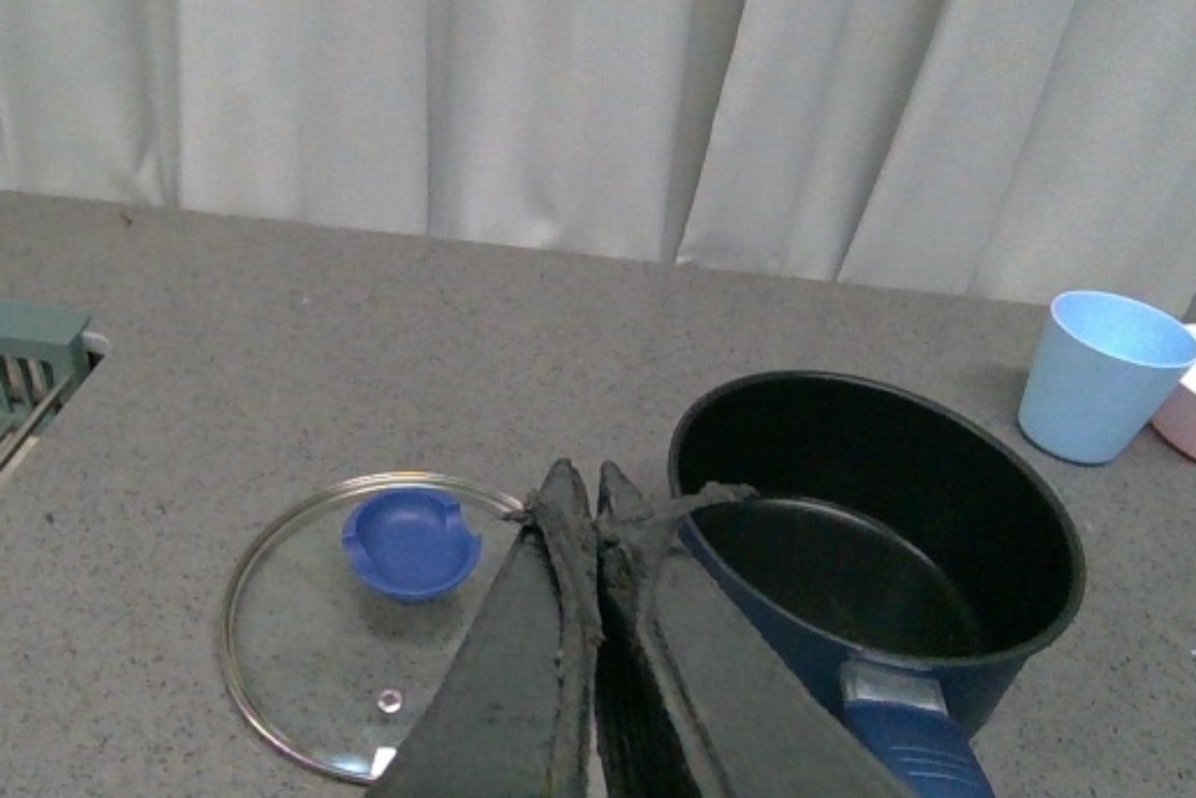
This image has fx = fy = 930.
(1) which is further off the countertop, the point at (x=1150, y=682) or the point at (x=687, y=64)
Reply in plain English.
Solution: The one that's higher is the point at (x=687, y=64).
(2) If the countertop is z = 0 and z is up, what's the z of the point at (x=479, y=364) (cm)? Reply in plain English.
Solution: Relative to the countertop, the height of the point at (x=479, y=364) is 0.0 cm.
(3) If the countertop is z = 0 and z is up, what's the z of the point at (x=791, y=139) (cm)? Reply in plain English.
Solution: Relative to the countertop, the height of the point at (x=791, y=139) is 11.5 cm.
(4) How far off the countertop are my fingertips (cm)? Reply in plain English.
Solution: The tool tip's height over the countertop is 28.0 cm.
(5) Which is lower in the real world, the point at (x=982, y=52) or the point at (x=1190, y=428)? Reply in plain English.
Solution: The one that's lower is the point at (x=1190, y=428).
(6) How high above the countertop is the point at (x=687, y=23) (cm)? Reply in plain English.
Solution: Measured up from the countertop, the point at (x=687, y=23) is at 18.8 cm.
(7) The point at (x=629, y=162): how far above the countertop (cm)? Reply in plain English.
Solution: Measured up from the countertop, the point at (x=629, y=162) is at 8.5 cm.
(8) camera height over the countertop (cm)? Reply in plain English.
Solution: The camera is 35.1 cm above the countertop.
